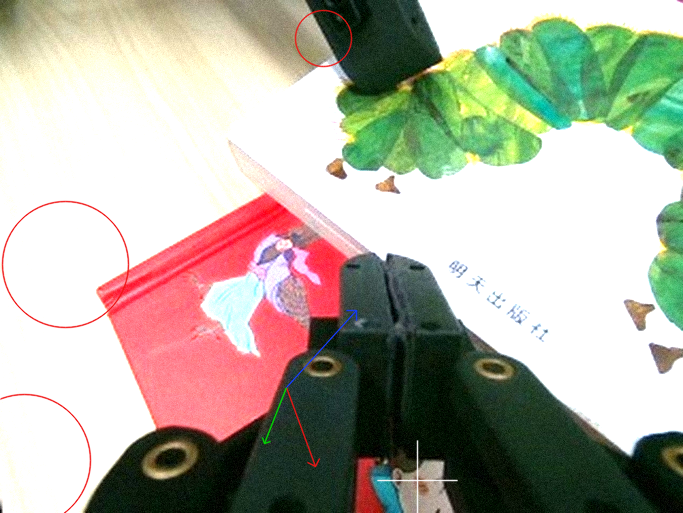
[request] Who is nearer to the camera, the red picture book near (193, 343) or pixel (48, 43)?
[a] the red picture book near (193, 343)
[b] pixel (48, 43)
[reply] a
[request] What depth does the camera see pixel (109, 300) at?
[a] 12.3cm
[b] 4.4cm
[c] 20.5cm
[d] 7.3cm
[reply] a
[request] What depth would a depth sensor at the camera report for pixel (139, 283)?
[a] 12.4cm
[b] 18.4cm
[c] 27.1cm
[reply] a
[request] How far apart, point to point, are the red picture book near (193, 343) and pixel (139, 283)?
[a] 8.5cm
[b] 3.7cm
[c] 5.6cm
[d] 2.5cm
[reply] d
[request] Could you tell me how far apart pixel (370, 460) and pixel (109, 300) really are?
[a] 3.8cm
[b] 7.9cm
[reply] b
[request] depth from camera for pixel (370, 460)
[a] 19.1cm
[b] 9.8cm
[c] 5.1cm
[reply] b
